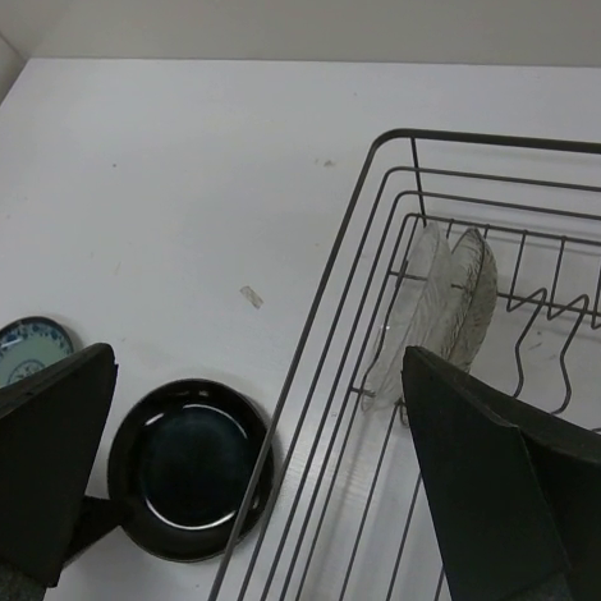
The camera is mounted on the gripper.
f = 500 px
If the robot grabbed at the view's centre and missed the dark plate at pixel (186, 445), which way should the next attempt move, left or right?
Left

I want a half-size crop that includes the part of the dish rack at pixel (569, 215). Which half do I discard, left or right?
Left

